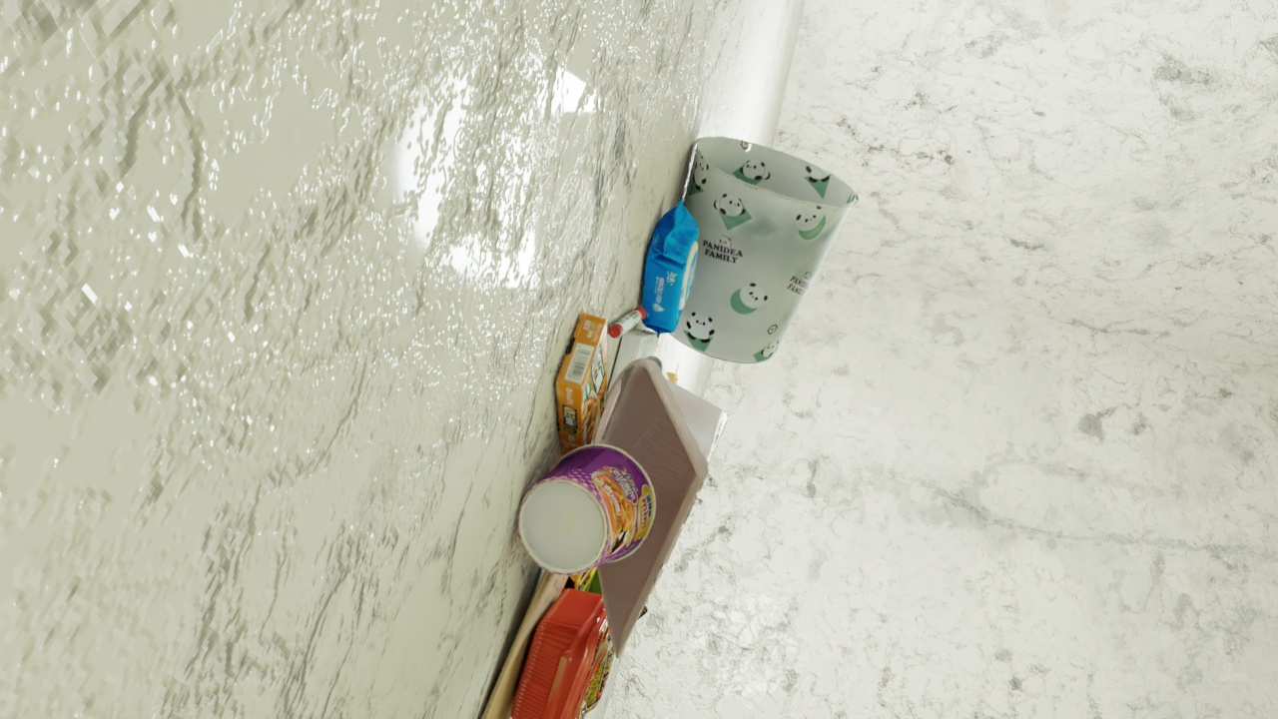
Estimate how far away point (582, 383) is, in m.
0.832
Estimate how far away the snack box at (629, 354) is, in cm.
113.8
